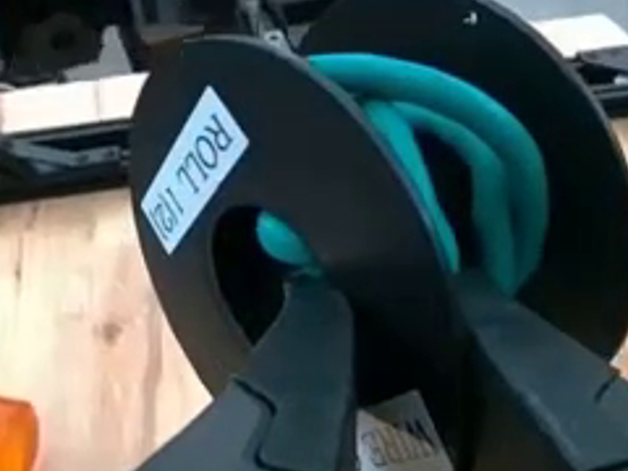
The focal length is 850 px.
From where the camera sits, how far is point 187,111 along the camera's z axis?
108 mm

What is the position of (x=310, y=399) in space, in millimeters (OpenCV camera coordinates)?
(0, 13, 71)

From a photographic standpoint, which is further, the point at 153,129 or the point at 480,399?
the point at 153,129

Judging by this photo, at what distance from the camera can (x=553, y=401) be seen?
0.071m

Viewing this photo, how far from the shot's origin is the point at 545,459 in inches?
2.66

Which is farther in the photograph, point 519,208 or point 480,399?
point 519,208

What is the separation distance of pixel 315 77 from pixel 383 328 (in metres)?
0.029

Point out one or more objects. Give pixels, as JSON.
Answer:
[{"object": "wound teal cord", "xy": [477, 202]}]

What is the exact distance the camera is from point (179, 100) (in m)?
0.108

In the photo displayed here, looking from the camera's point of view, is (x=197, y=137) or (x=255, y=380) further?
(x=197, y=137)

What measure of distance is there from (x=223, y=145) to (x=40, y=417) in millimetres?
406

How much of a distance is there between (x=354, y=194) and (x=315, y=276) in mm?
15

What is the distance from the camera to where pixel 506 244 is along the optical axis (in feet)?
0.347

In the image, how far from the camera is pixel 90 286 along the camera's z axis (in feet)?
1.822

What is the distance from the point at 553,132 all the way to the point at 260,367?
0.051m

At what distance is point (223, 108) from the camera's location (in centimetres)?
10.3

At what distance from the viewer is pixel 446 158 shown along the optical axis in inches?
4.17

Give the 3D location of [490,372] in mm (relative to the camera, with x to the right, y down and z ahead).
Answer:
(16, 13, 80)
